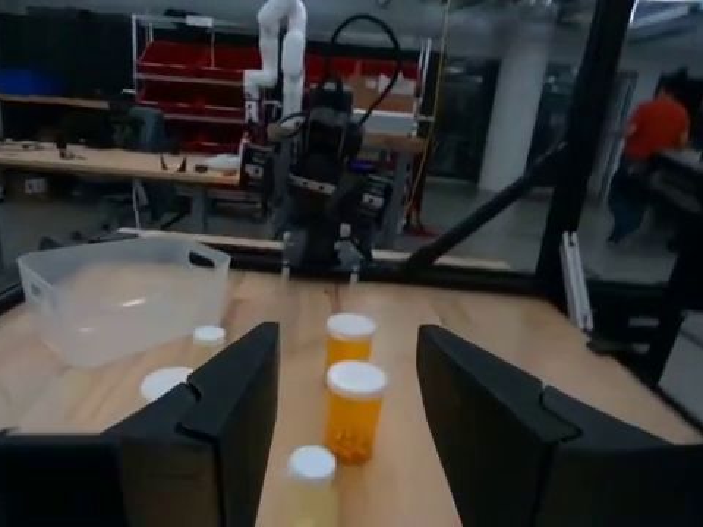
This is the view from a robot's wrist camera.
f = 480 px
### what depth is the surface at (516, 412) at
68 mm

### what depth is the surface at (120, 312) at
447 mm

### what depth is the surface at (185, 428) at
59 mm

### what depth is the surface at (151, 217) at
3251 mm

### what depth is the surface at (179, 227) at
3407 mm

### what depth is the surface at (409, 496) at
333 mm

